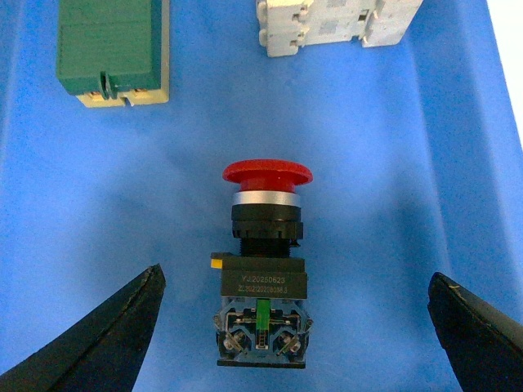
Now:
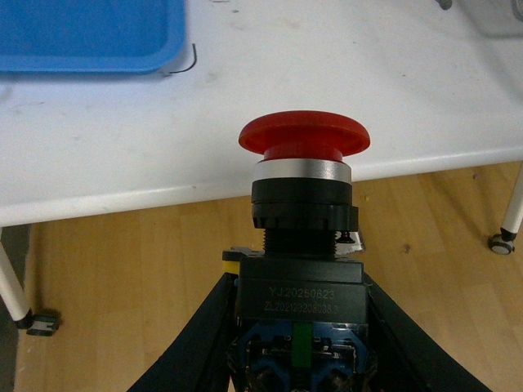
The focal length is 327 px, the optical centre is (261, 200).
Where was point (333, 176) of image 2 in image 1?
moved
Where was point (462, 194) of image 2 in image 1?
out of view
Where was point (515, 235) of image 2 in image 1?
out of view
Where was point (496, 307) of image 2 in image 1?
out of view
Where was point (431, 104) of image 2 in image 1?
out of view
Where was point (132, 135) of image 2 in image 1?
out of view
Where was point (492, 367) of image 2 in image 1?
out of view
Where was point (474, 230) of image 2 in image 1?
out of view
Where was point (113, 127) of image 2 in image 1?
out of view
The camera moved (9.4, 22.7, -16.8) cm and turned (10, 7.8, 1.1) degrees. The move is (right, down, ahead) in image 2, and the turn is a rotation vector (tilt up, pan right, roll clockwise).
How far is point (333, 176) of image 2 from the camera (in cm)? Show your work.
Match in image 1: it moved, so can't triangulate
Estimated depth ≈ 7.9 cm
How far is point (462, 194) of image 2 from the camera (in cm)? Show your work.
Match in image 1: out of view, so can't triangulate
Estimated depth ≈ 112.8 cm
